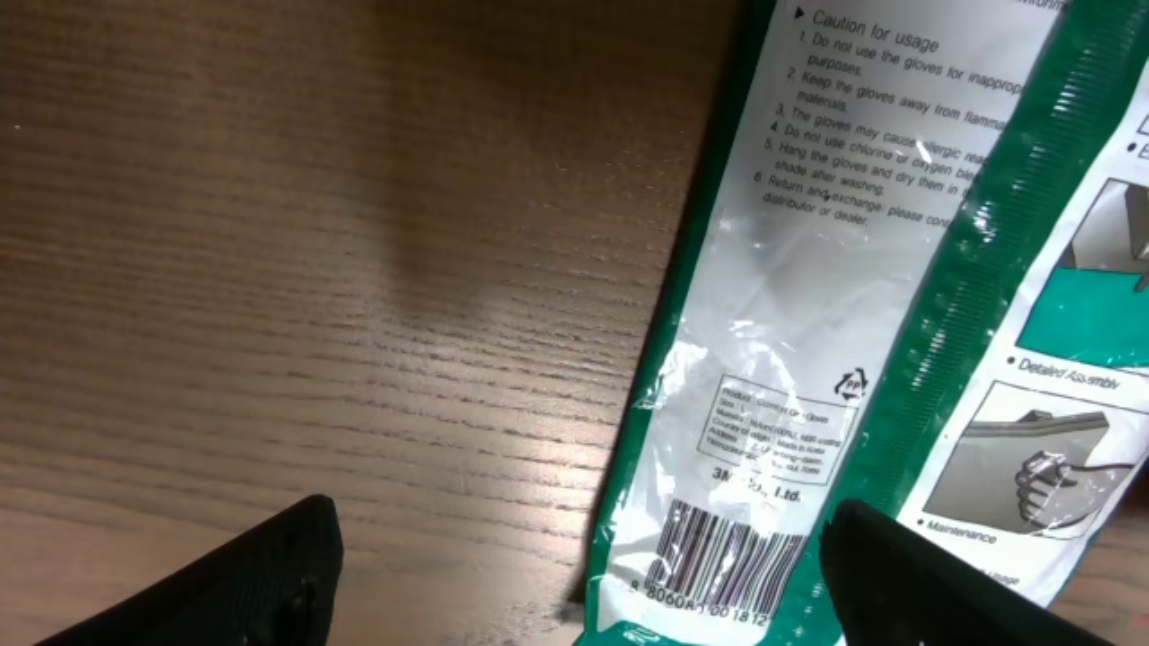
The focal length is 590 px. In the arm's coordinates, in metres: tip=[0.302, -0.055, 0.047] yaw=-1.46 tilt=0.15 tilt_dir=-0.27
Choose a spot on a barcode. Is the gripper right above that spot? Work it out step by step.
Barcode: pixel (724, 566)
Going straight down, the gripper lands at: (563, 384)
Error right in the picture ≈ 0.041 m
Error up in the picture ≈ -0.046 m
Picture right, in the arm's axes = (cos(yaw), sin(yaw)) = (cos(-1.46), sin(-1.46)) = (0.111, -0.994)
Picture up, in the arm's axes = (-sin(yaw), cos(yaw)) = (0.994, 0.111)
Move = error right × picture right + error up × picture up = 0.041 × (0.111, -0.994) + (-0.046) × (0.994, 0.111) = (-0.041, -0.046) m
New position = tip + move = (0.302, -0.055) + (-0.041, -0.046) = (0.261, -0.101) m
Distance to move = √((-0.041)² + (-0.046)²) = 0.062 m
Lined up (within 0.02 m)? 0.062 ≥ 0.02, so no
